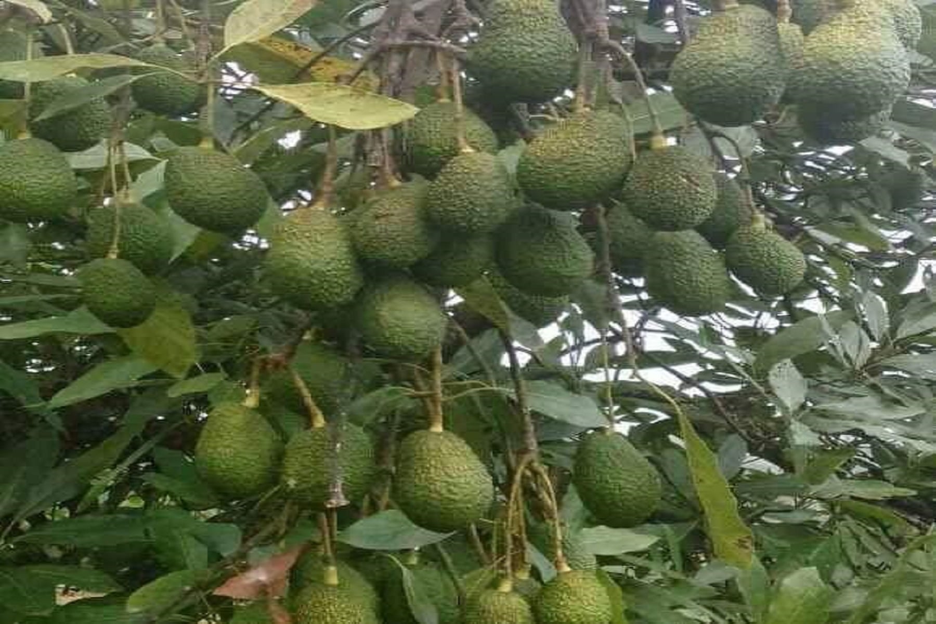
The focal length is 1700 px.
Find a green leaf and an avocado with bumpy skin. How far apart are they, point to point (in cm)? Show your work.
Green leaf: pixel (341, 105), depth: about 128.0 cm
Avocado with bumpy skin: pixel (575, 161), depth: about 128.6 cm
Gap across the image: about 18.2 cm
Depth gap = 128.6 - 128.0 = 0.6 cm
Distance = sqrt(gap across the image^2 + depth gap^2) = sqrt(18.2^2 + 0.6^2) = 18.2 cm
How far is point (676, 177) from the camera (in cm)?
130.1
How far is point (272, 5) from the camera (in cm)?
138.7
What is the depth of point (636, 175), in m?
1.318
